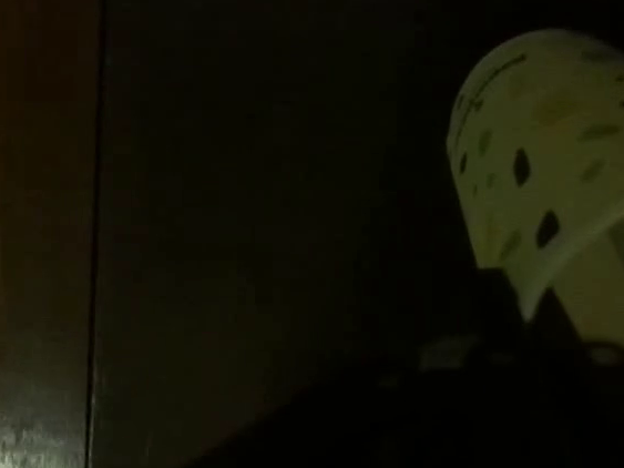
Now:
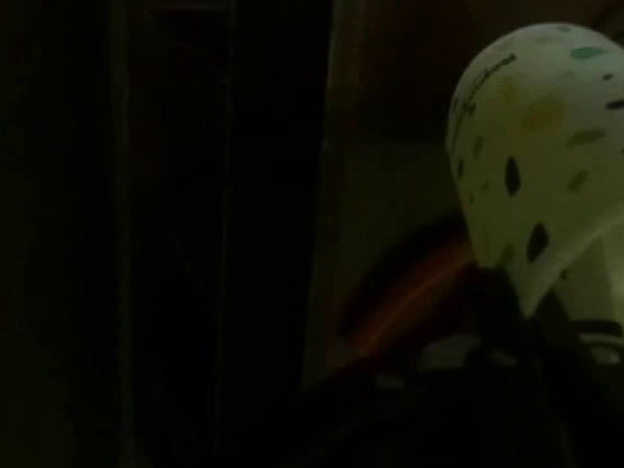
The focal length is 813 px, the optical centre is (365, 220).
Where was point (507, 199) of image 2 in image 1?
moved
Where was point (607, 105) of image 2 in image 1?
moved
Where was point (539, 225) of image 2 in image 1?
moved
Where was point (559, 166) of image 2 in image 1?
moved
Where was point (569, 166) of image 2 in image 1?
moved
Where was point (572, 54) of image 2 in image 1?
moved
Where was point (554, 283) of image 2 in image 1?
on the gripper
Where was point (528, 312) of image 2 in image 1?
on the gripper
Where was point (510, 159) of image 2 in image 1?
moved
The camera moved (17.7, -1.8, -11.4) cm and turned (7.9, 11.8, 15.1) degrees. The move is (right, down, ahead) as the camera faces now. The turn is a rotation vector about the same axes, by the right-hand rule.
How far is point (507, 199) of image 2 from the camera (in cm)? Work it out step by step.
Match in image 1: it moved, so can't triangulate
Depth ≈ 17.3 cm
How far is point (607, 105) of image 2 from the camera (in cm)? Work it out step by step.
Match in image 1: it moved, so can't triangulate
Depth ≈ 16.9 cm
